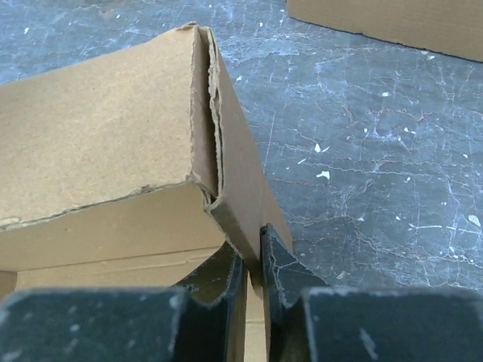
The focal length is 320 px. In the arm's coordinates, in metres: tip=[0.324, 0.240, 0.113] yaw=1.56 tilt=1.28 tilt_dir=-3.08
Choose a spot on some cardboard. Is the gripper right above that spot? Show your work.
Cardboard: pixel (476, 30)
Where the gripper would land: (254, 230)
Gap right in the image ≈ 0.158 m
Gap up in the image ≈ 0.166 m
Image right, in the arm's axes = (cos(yaw), sin(yaw)) = (cos(1.56), sin(1.56)) = (0.011, 1.000)
Image up, in the arm's axes = (-sin(yaw), cos(yaw)) = (-1.000, 0.011)
Move = gap right × image right + gap up × image up = 0.158 × (0.011, 1.000) + 0.166 × (-1.000, 0.011) = (-0.164, 0.160) m
Target = tip + move = (0.324, 0.240) + (-0.164, 0.160) = (0.160, 0.400) m
Length of the move = √((-0.164)² + 0.160²) = 0.229 m
Lined up (within 0.02 m)? 0.229 ≥ 0.02, so no
